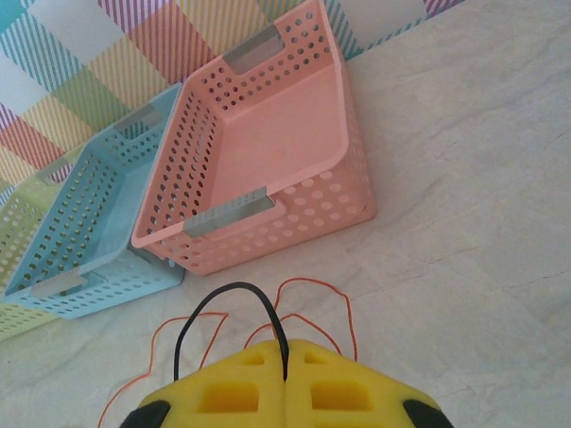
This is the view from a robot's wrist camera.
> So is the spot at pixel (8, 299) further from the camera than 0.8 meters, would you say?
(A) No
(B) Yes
(A)
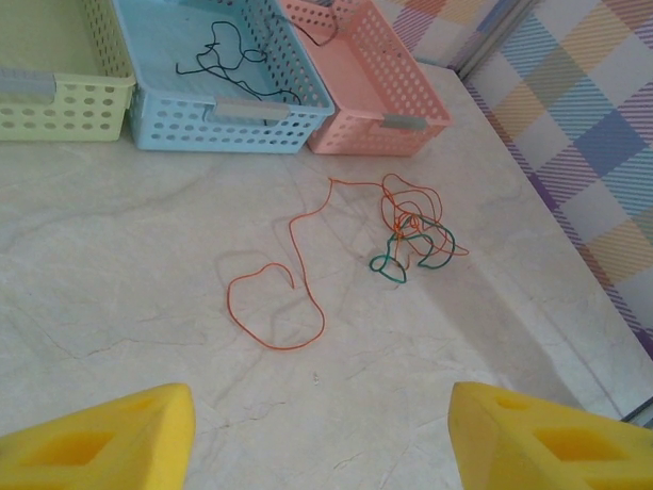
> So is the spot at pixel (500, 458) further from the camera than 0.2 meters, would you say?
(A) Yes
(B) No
(B)
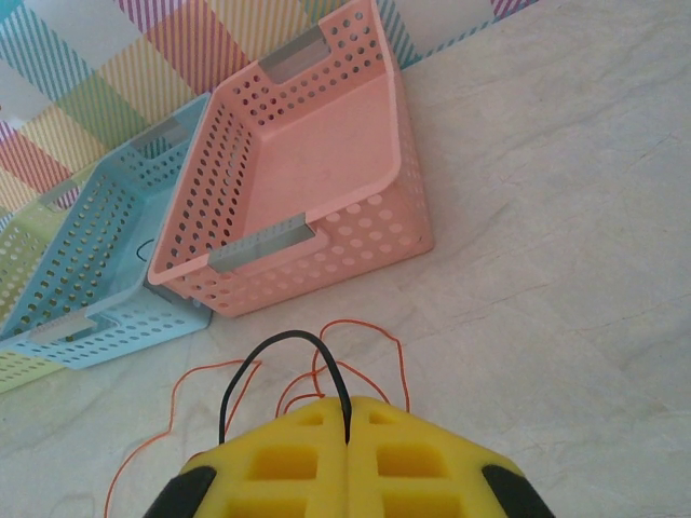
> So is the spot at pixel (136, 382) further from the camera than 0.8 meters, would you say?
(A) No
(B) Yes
(A)
